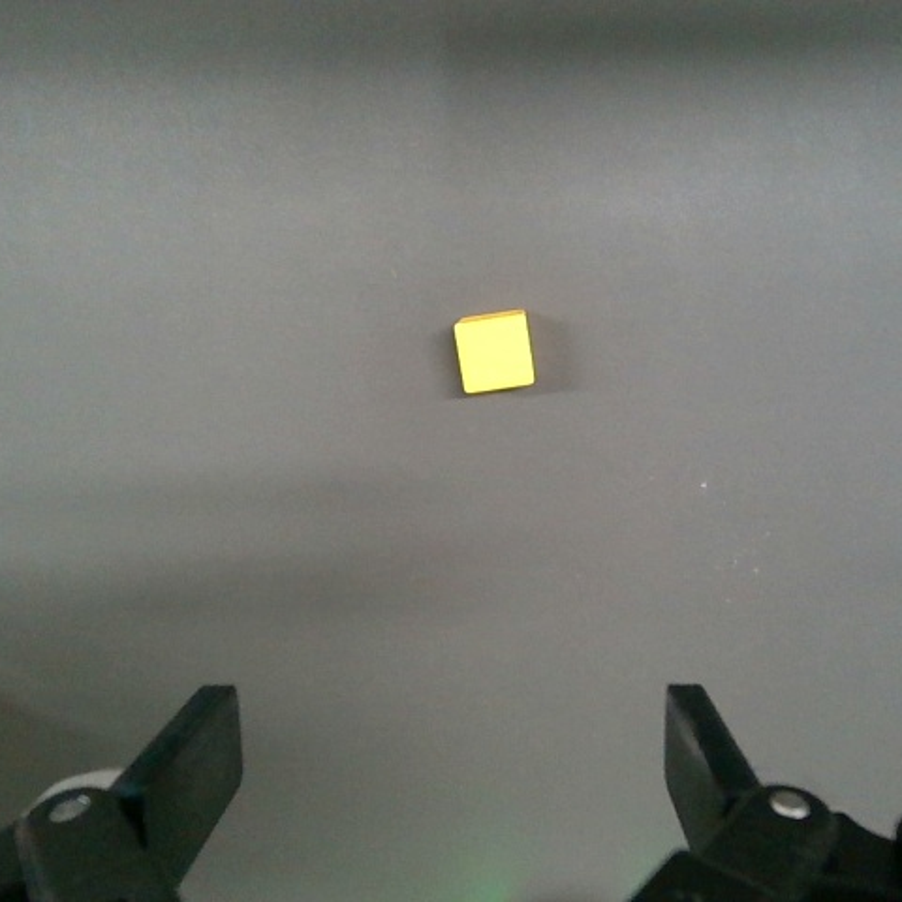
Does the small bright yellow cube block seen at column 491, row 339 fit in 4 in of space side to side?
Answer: Yes.
